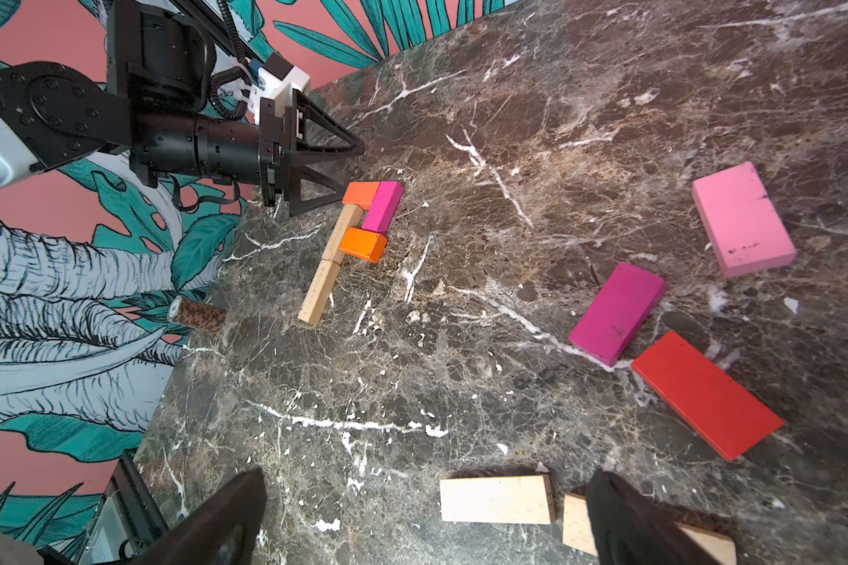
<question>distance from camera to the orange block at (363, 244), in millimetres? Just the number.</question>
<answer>380</answer>
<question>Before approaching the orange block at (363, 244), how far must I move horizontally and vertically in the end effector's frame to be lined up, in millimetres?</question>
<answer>left: 71, down: 30</answer>
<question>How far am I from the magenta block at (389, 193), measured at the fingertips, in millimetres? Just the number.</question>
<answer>334</answer>
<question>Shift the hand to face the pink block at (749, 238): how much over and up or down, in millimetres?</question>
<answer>right: 184, up: 33</answer>
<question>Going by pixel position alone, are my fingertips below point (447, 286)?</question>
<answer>yes</answer>
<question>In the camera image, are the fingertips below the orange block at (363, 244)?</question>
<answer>yes</answer>
